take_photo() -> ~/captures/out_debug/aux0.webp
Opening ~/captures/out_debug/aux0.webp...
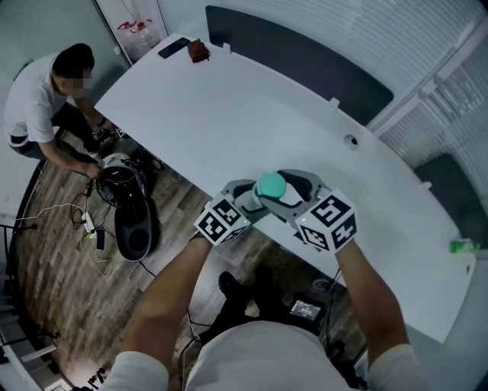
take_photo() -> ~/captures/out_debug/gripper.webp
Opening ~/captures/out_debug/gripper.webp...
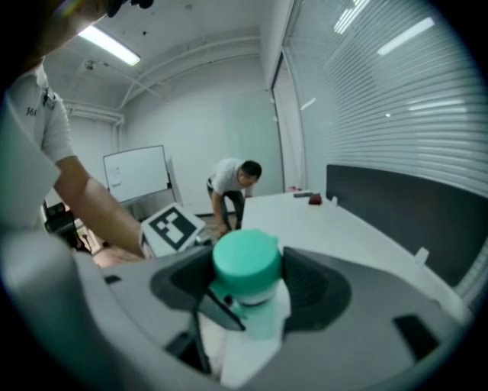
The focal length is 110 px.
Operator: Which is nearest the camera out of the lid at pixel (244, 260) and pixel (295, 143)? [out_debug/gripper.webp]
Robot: The lid at pixel (244, 260).
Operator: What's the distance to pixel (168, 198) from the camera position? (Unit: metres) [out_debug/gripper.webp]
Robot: 2.34 m.
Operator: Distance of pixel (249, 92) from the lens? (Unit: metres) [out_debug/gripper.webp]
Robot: 1.68 m.
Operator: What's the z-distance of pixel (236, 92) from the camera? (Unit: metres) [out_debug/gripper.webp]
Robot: 1.89 m.
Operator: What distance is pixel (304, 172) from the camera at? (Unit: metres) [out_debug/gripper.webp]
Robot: 1.08 m.
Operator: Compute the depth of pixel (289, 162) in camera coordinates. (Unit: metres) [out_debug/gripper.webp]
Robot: 2.30 m.
